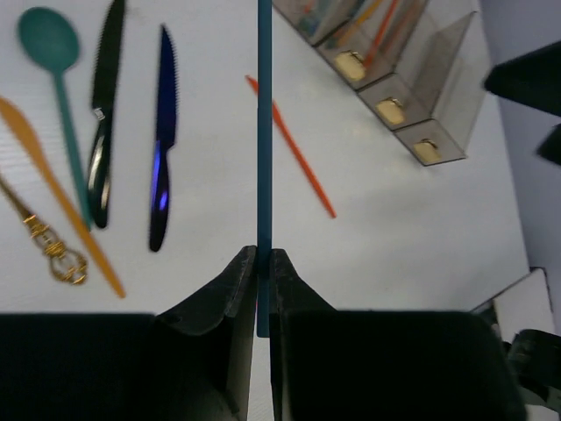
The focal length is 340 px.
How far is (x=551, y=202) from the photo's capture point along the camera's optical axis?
625 mm

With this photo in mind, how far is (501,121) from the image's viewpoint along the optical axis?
624mm

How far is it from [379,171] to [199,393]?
433 mm

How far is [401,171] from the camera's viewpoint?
478mm

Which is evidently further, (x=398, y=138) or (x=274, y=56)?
(x=398, y=138)

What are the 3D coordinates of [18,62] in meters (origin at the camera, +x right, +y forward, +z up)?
(-0.202, 0.265, 0.120)

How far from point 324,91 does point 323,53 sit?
44 mm

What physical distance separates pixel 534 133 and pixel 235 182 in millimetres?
594

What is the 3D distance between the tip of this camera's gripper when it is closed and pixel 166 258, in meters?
0.190

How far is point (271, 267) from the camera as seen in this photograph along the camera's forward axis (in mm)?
123

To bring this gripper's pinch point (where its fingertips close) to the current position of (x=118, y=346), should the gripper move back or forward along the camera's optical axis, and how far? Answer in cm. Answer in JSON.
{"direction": "back", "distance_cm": 11.5}

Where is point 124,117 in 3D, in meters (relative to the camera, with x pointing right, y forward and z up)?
(-0.135, 0.302, 0.088)

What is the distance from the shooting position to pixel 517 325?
1.963 ft

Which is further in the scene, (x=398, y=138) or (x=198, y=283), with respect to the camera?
(x=398, y=138)

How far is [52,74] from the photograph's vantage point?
27.3 cm

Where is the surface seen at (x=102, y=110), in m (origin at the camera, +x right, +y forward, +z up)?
(-0.149, 0.290, 0.091)

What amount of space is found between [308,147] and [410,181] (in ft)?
0.586

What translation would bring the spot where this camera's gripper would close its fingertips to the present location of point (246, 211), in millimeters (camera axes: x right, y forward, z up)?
(-26, 206, 22)

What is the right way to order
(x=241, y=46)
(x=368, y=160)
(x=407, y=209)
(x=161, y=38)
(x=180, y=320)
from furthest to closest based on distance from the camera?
(x=407, y=209)
(x=368, y=160)
(x=241, y=46)
(x=161, y=38)
(x=180, y=320)

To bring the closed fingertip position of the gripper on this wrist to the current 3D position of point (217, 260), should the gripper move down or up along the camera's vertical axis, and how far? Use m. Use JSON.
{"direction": "down", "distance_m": 0.026}

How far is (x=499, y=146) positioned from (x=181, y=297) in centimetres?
60.8

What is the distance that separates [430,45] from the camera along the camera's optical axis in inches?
20.81

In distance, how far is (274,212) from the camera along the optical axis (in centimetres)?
37.2

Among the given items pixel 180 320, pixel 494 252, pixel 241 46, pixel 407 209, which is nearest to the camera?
pixel 180 320

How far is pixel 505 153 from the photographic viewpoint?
0.623 metres

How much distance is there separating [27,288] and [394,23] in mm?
541

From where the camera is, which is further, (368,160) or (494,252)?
(494,252)
